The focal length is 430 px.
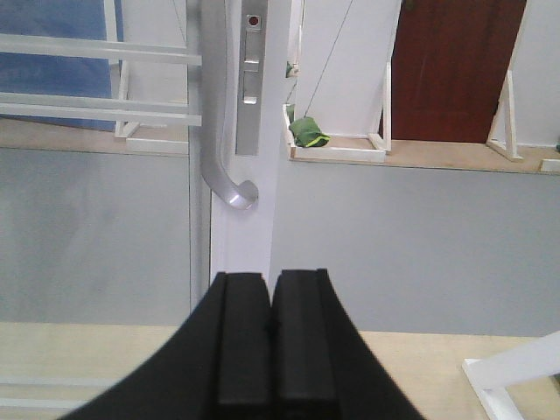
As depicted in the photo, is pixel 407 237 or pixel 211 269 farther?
pixel 407 237

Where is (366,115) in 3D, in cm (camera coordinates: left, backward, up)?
(-67.6, -303.3, 55.1)

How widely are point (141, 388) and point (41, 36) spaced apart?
1.562 feet

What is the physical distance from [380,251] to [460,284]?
1.057 feet

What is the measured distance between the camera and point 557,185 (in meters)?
2.555

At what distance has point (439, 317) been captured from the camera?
1473 mm

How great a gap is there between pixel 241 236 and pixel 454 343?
106.0 centimetres

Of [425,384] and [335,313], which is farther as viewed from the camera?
[425,384]

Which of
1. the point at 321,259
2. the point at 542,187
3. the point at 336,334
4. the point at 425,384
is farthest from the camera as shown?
the point at 542,187

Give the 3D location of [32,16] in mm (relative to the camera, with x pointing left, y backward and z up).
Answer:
(243, -444, 182)

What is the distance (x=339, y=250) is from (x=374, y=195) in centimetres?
60.5

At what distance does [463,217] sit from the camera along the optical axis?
2.129 m

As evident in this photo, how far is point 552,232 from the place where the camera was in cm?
204.9

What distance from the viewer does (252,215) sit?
1.703 ft

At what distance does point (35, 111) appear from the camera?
46.9 centimetres

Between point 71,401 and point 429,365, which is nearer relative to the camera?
point 71,401

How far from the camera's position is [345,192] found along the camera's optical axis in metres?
2.299

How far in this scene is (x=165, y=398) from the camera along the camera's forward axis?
0.225 ft

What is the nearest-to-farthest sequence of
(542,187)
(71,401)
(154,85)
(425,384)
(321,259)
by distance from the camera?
(154,85) → (71,401) → (425,384) → (321,259) → (542,187)

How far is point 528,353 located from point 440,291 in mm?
584

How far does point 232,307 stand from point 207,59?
0.344 meters

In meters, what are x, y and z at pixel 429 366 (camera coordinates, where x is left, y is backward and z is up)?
(-0.450, -1.232, -0.489)

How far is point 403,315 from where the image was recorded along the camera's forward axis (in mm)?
1461
